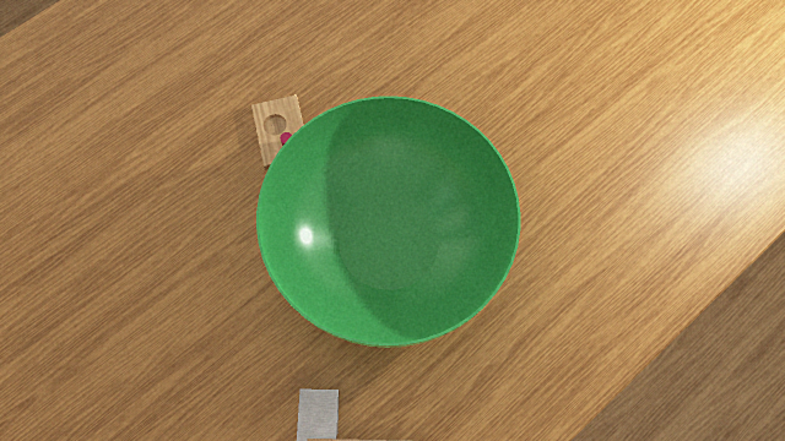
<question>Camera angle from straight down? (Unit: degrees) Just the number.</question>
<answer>19</answer>
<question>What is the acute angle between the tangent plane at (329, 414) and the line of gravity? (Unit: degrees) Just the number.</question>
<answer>90</answer>
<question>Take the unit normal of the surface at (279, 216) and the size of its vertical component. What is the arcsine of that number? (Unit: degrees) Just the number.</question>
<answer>30</answer>
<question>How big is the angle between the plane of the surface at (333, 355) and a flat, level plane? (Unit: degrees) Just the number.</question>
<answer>0</answer>
